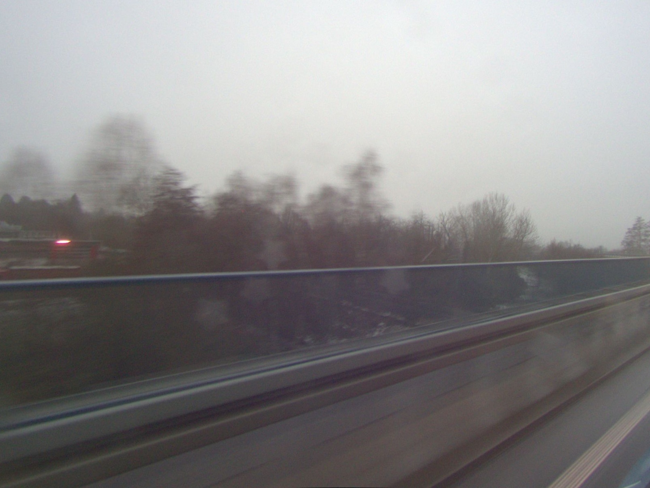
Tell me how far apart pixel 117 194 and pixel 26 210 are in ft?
22.8

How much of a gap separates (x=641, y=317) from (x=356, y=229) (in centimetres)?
1839

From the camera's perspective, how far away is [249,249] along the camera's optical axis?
31.1 meters

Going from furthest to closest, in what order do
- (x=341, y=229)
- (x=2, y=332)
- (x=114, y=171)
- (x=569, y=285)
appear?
1. (x=341, y=229)
2. (x=114, y=171)
3. (x=2, y=332)
4. (x=569, y=285)

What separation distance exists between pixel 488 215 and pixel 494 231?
15.1 feet

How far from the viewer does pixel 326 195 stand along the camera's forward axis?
2744 cm

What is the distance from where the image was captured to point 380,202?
24.9 m

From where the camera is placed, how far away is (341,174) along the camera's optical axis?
78.8ft

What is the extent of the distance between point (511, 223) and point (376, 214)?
5134 cm

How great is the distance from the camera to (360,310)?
25.1m

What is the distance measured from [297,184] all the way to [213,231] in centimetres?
1130

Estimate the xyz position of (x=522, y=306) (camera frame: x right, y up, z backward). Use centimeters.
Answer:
(343, -103, -683)

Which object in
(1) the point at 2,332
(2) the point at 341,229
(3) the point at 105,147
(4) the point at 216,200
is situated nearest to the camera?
(1) the point at 2,332

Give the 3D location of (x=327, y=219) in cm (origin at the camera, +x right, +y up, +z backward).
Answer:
(18, 150, -2567)

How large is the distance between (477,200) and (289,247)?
170 ft

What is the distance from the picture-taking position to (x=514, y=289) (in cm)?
659

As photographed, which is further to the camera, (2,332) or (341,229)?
(341,229)

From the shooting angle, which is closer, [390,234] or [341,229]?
[390,234]

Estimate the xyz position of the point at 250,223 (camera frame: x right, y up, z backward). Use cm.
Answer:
(-609, 159, -3382)

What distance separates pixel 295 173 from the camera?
26975mm

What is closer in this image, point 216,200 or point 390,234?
point 390,234

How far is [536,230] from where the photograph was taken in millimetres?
75694

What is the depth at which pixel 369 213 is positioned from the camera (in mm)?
23422
